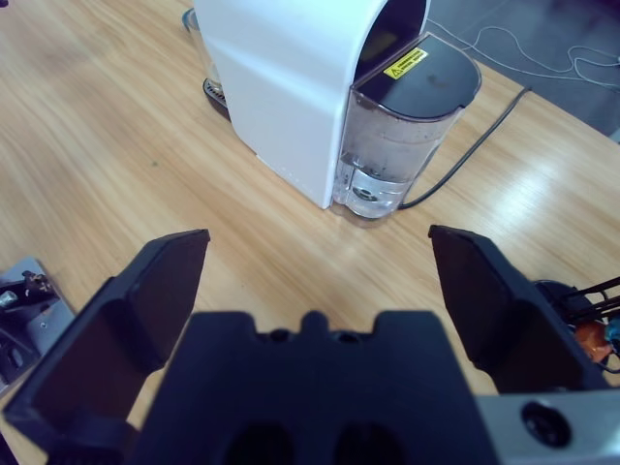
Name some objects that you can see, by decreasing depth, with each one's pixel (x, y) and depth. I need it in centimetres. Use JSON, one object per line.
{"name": "metal bracket", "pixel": [34, 315], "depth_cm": 27.7}
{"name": "white coffee machine", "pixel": [346, 101], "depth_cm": 21.8}

